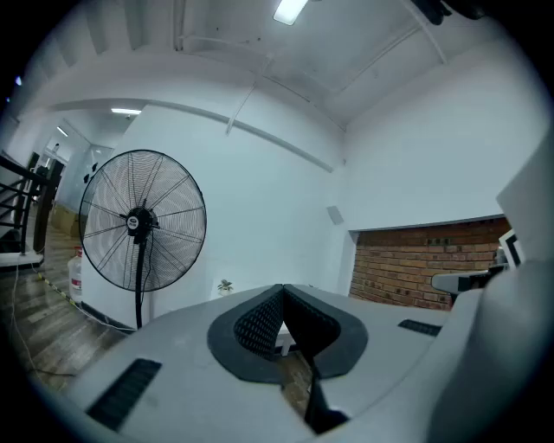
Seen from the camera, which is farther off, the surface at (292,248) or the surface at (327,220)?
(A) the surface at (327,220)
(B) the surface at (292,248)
(A)
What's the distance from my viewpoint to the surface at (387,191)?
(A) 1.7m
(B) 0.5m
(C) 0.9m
(C)
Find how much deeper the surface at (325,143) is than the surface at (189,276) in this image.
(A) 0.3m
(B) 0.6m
(B)
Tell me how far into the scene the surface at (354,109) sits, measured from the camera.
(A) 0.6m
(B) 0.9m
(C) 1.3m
(C)
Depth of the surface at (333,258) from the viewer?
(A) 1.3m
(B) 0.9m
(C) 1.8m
(A)
